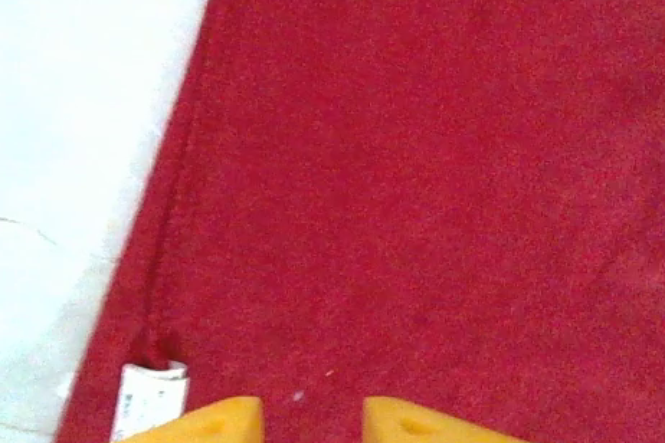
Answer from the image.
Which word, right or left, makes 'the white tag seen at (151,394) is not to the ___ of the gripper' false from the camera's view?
Left

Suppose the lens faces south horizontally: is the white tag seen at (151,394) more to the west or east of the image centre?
East

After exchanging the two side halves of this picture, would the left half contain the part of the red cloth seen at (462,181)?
Yes

